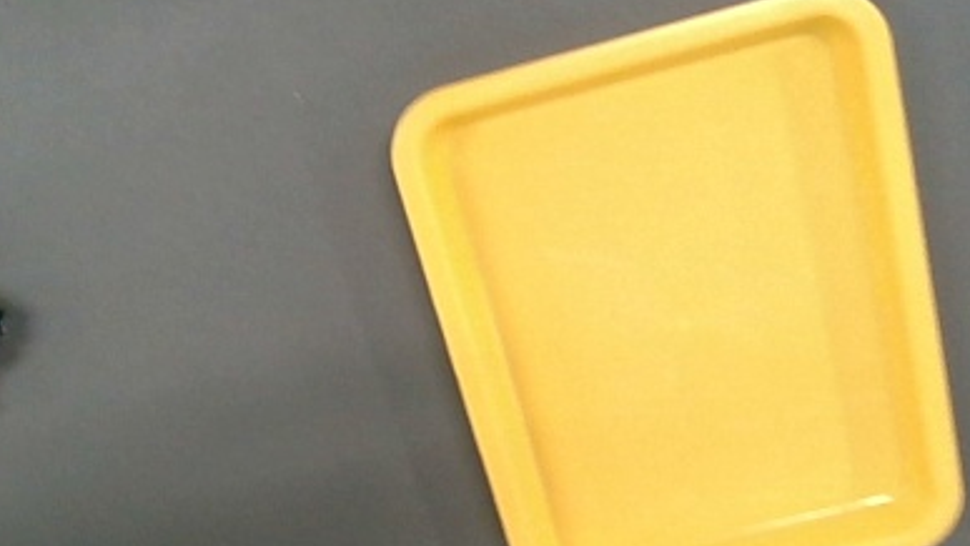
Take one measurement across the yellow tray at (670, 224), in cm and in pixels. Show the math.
Physical size ~ 26.5 cm
Opposite edges: (458, 377), (925, 253)
Size in the image = sqrt((925 - 458)**2 + (377 - 253)**2) = 483 px
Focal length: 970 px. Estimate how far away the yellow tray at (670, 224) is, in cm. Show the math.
Distance = focal length * physical size / size in the image = 970 * 26.5 / 483 = 53.2 cm
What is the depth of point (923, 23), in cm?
51.5
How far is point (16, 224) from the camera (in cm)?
56.9
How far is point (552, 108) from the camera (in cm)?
53.4
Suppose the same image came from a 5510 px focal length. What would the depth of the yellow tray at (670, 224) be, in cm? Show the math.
Distance = focal length * physical size / size in the image = 5510 * 26.5 / 483 = 302.3 cm
